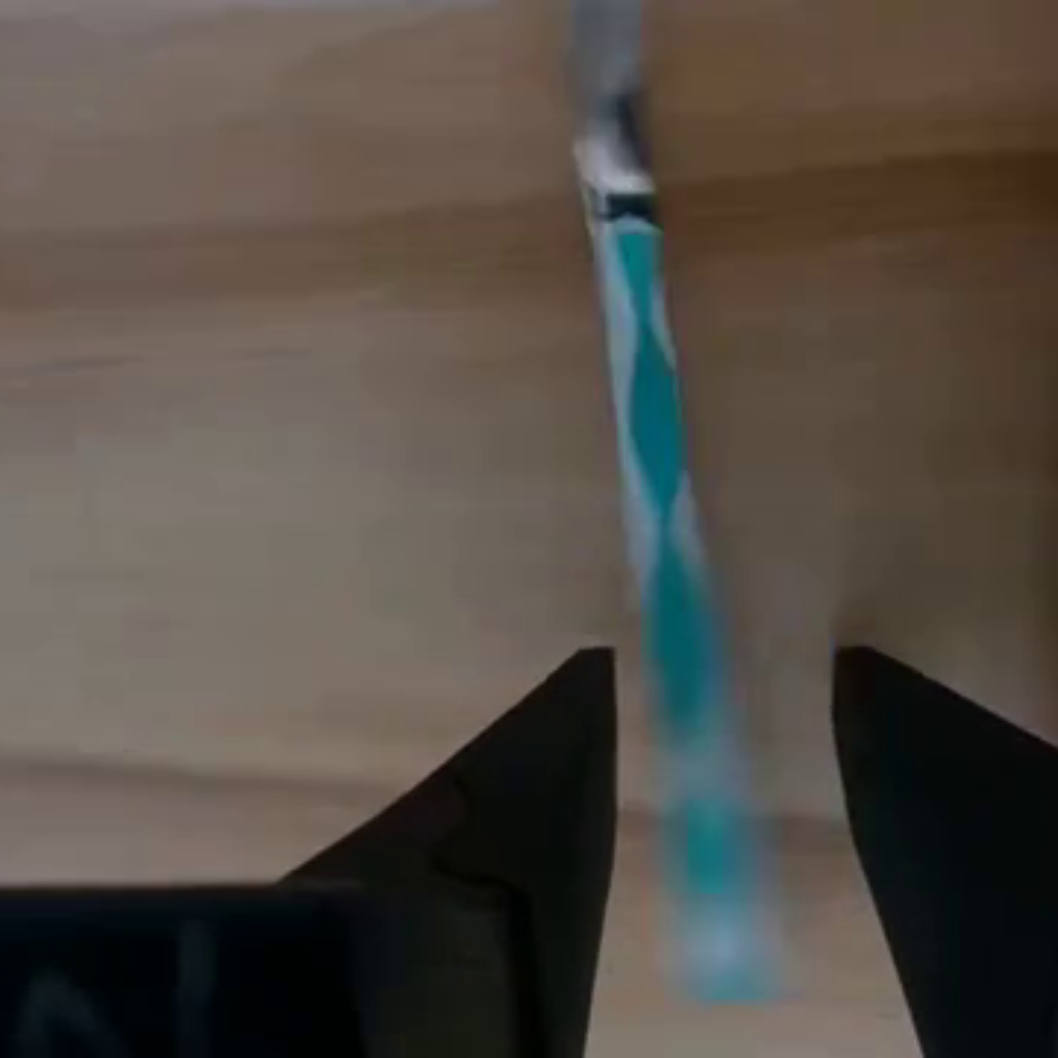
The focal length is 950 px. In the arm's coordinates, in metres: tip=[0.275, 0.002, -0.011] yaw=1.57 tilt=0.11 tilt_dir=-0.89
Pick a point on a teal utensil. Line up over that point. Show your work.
Teal utensil: at (665, 601)
Spot straight below the gripper: (735, 664)
Error right in the image ~ -0.009 m
Error up in the image ~ 0.009 m
Image right, in the arm's axes = (cos(yaw), sin(yaw)) = (cos(1.57), sin(1.57)) = (0.001, 1.000)
Image up, in the arm's axes = (-sin(yaw), cos(yaw)) = (-1.000, 0.001)
Move = error right * image right + error up * image up = -0.009 * (0.001, 1.000) + 0.009 * (-1.000, 0.001) = (-0.009, -0.009) m
Goal = tip + move = (0.275, 0.002) + (-0.009, -0.009) = (0.266, -0.007) m
Distance to move = sqrt((-0.009)**2 + (-0.009)**2) = 0.013 m
Lined up already (within 0.02 m)? 0.013 < 0.02, so yes
